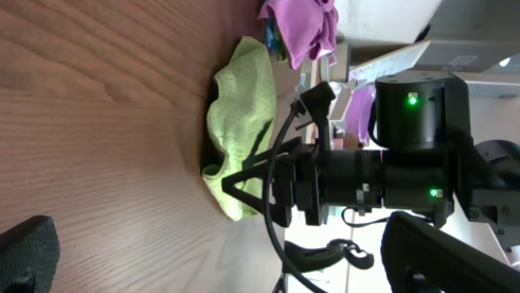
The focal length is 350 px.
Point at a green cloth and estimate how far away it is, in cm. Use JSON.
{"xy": [239, 117], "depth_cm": 43.4}
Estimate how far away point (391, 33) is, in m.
1.317
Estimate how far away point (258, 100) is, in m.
0.449
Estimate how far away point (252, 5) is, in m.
0.536
